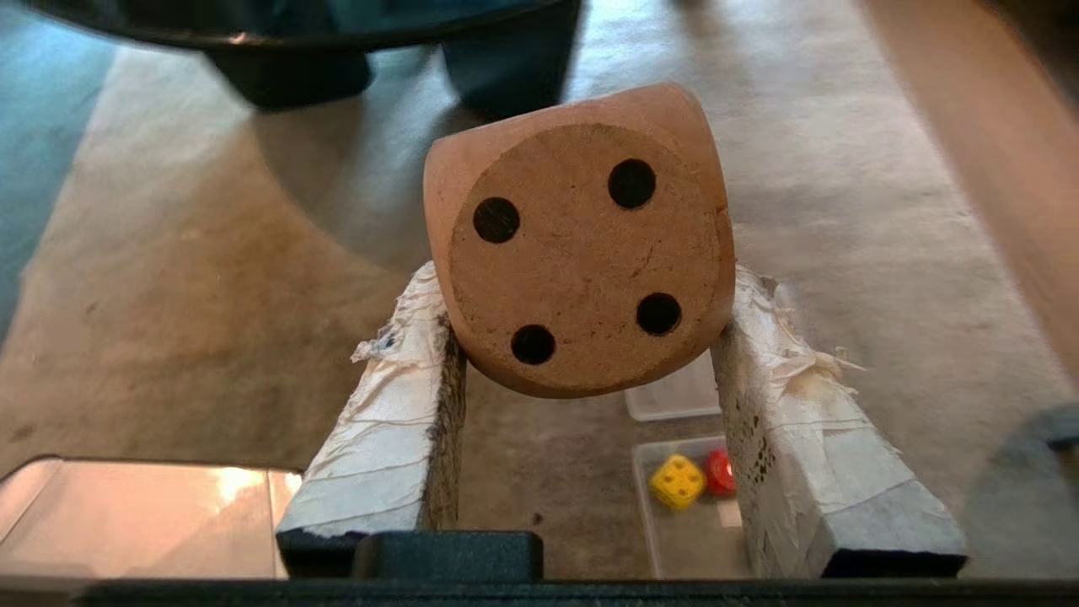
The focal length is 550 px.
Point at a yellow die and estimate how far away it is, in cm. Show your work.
Pixel: (676, 483)
Opposite edges: (662, 501), (694, 464)
Size in pixels = sqrt((694 - 662)**2 + (501 - 464)**2) = 49 px
Actual size ~ 6.2 cm
Depth = focal length * actual size / size in pixels = 550 * 6.2 / 49 = 69.6 cm
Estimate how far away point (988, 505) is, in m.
0.707
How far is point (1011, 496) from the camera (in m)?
0.713
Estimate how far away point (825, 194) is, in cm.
92.7
